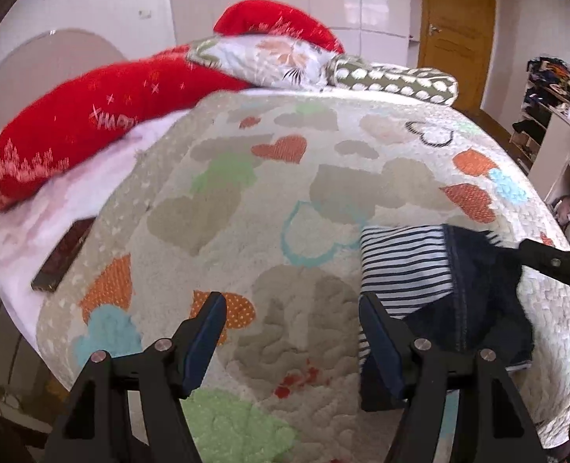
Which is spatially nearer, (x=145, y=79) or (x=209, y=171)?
(x=209, y=171)

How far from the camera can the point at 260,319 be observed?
188mm

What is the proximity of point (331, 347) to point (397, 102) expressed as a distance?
650 mm

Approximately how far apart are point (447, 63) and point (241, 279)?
3.087 metres

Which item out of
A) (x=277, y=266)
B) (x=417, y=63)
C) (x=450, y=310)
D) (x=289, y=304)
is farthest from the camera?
(x=417, y=63)

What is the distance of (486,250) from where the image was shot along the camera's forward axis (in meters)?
0.138

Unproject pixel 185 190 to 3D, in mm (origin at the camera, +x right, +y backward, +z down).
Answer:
(-141, -319, -59)

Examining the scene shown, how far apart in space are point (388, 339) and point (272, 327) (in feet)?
0.405

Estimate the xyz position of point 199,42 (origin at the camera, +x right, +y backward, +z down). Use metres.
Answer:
(-0.264, -0.526, -0.565)

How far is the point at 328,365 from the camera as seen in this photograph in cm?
15.9

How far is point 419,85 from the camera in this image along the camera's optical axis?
53.7 cm

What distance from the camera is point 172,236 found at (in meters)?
0.260

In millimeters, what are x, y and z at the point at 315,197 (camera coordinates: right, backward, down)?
(37, -286, -41)

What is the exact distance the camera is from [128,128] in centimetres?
52.3

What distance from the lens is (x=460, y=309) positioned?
0.125 metres

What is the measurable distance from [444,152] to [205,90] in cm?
62.7

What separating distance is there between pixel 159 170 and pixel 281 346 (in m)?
0.339

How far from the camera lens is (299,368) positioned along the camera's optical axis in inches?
6.27

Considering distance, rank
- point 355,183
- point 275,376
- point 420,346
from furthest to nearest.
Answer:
1. point 355,183
2. point 275,376
3. point 420,346

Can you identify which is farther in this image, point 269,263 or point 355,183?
point 355,183

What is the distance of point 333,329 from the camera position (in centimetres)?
17.8

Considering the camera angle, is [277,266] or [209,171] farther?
[209,171]

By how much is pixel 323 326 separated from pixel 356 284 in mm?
49
